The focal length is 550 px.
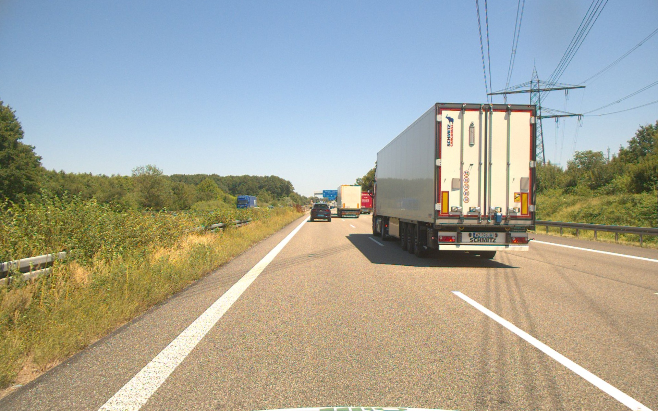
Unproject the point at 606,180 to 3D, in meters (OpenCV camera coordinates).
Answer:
(22.85, -1.72, 46.43)

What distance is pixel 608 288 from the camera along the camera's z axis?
35.3 feet

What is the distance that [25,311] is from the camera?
20.7 feet

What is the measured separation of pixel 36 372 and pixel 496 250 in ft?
33.8

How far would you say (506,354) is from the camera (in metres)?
5.82

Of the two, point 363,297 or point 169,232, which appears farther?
point 169,232

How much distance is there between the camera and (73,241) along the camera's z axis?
894 cm

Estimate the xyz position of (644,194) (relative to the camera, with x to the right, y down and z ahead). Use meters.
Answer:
(19.23, -0.47, 34.26)

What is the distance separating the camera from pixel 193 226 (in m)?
17.3

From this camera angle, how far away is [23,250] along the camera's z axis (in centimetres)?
765

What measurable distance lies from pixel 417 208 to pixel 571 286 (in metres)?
6.43

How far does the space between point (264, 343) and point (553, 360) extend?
10.1ft

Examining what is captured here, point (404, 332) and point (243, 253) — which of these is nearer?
point (404, 332)

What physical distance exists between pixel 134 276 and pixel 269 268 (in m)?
5.29

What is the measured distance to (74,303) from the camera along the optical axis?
726 cm

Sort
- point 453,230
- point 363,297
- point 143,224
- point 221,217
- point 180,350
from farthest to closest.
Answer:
point 221,217
point 453,230
point 143,224
point 363,297
point 180,350

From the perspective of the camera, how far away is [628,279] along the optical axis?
39.4ft

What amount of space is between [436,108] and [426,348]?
29.4ft

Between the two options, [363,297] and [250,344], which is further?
[363,297]

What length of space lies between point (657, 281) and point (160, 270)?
10208mm

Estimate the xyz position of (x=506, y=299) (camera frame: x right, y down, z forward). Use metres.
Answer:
(2.92, 1.57, 9.41)

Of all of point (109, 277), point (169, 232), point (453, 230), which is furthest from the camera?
point (453, 230)

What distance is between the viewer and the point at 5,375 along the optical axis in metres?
4.62
